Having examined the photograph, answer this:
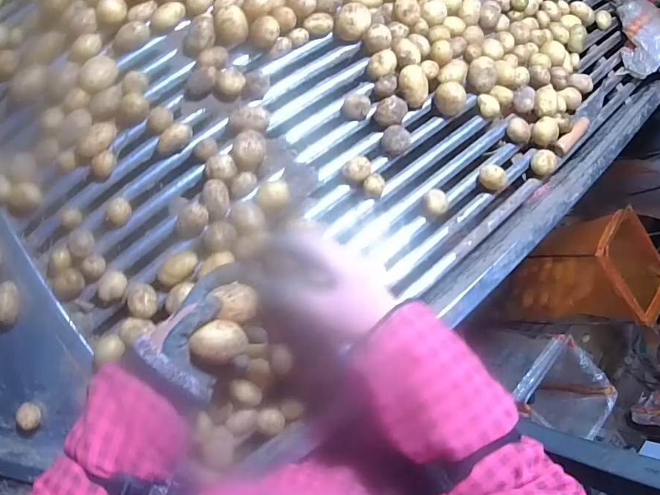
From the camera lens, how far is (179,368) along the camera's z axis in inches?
15.01

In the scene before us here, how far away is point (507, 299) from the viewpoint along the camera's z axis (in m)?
1.380

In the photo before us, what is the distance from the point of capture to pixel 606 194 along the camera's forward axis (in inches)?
55.59

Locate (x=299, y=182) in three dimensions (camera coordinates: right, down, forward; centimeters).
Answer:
(-3.7, -7.9, 54.7)

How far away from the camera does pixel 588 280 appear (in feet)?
4.230

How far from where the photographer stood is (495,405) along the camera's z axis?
0.353m

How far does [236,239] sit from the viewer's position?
0.508 m

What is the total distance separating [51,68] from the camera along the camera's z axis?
0.465 meters

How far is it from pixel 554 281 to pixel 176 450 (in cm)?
129.1

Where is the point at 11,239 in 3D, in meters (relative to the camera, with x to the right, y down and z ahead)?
(-0.393, -0.012, 0.461)

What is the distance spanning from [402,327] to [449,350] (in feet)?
0.155

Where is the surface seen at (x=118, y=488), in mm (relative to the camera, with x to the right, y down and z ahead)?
(-186, 208, 324)

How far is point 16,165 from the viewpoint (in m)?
0.466

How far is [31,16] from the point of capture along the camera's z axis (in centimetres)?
47.4
